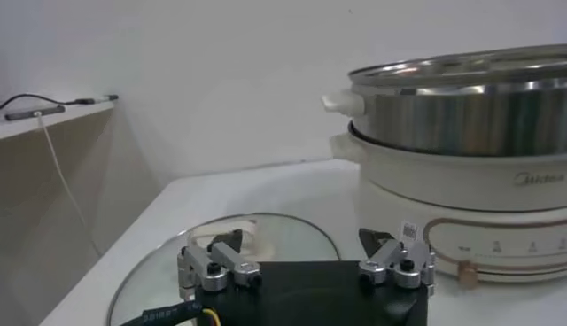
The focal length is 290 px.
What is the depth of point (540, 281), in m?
0.297
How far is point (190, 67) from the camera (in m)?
0.644
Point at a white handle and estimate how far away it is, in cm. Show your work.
Location: (343, 102)
Opposite edges: (322, 103), (363, 103)
Span in pixels = 363 − 322 = 41 px
Actual span ≈ 4.9 cm
Distance from the camera = focal length × actual span / span in pixels = 290 × 4.9 / 41 = 34.7 cm
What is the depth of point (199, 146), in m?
0.708
